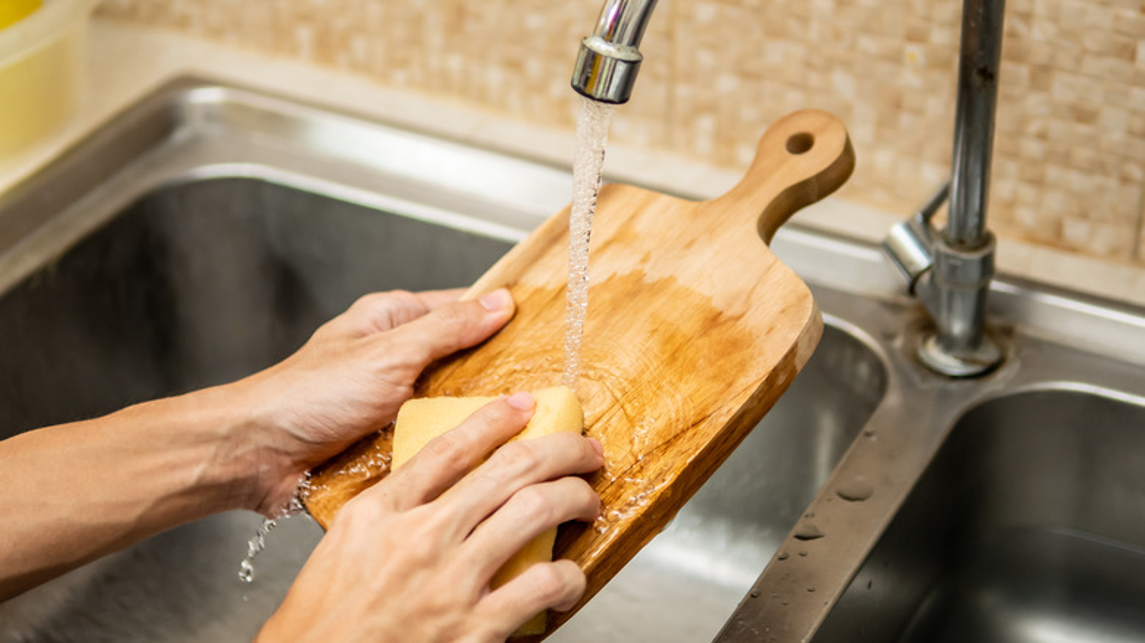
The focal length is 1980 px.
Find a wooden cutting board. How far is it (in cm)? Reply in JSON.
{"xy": [651, 339], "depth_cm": 83.6}
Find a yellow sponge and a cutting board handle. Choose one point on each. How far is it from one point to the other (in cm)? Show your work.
Yellow sponge: pixel (451, 416), depth ≈ 81.1 cm
Cutting board handle: pixel (793, 168), depth ≈ 87.1 cm
Difference in the image plane ≈ 18.1 cm
Depth difference = 87.1 − 81.1 = 6.0 cm
Distance = √(difference in the image plane² + depth difference²) = √(18.1² + 6.0²) = 19.1 cm
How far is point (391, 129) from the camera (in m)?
1.062
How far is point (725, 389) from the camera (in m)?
0.799
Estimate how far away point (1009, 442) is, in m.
0.908
